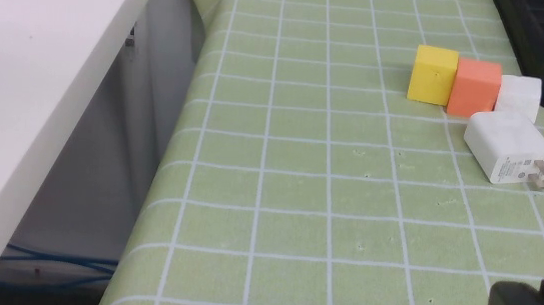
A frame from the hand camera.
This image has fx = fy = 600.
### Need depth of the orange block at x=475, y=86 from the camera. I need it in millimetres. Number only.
494

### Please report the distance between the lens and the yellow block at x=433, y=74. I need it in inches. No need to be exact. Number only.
20

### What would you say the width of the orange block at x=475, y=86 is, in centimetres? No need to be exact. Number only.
4

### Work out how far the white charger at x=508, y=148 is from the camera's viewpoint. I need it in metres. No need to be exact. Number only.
0.44

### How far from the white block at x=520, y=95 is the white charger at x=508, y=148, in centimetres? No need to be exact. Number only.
8

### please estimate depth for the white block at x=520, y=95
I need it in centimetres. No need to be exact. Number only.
50

